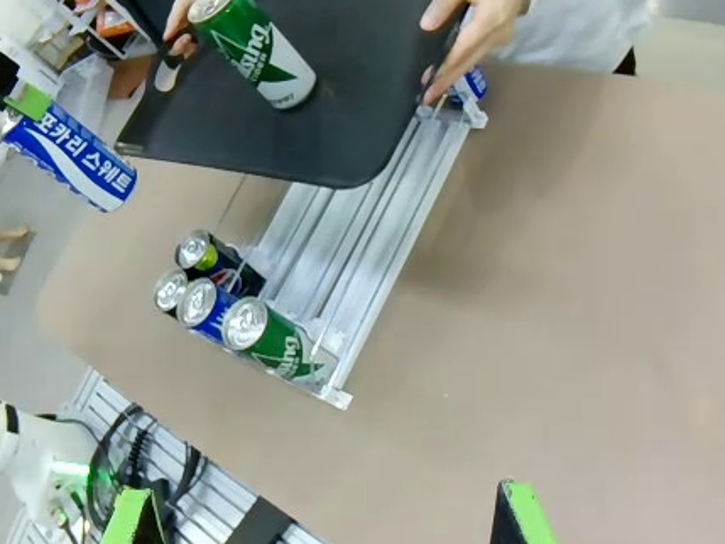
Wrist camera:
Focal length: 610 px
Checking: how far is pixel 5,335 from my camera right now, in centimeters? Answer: 288.2 centimeters.
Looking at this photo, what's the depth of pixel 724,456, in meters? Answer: 0.435 meters.
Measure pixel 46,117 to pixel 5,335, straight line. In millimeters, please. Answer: 2978 millimeters.
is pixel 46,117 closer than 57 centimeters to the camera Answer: Yes.
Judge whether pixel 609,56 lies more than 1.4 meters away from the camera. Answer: No.
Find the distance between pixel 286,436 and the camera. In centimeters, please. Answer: 64.8 centimeters.
